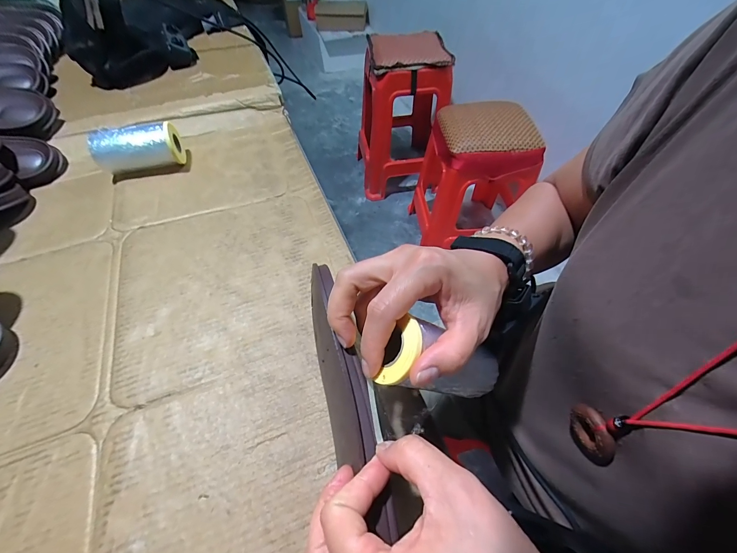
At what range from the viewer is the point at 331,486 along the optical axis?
0.189m

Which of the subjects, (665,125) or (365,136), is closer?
(665,125)

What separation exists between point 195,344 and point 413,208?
4.069 ft

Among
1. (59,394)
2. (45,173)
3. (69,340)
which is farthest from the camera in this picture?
(45,173)

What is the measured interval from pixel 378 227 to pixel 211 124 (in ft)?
3.034

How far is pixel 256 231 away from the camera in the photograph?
41.2cm

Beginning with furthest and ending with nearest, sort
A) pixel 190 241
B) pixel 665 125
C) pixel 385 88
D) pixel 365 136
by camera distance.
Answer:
pixel 365 136, pixel 385 88, pixel 190 241, pixel 665 125

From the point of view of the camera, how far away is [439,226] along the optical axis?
1.191 metres

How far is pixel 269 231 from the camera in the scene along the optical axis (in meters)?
0.412

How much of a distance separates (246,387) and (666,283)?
12.99 inches

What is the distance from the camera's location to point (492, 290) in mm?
216

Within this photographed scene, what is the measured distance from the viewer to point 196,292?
1.167ft

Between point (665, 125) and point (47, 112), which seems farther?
point (47, 112)

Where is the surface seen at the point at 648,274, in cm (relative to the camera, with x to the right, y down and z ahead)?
(17.4, -0.1, 19.5)

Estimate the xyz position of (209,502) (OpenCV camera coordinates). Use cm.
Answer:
(-12.6, 17.8, 24.7)

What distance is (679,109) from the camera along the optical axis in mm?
200

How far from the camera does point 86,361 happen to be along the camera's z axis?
310 mm

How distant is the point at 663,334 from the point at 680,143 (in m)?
0.120

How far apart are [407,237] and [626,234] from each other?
46.64 inches

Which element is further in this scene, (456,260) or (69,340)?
(69,340)

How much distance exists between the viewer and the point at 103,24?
0.543 m

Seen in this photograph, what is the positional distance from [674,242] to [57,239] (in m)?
0.622

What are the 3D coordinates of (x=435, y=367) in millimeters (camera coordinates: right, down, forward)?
(39, 53, 181)
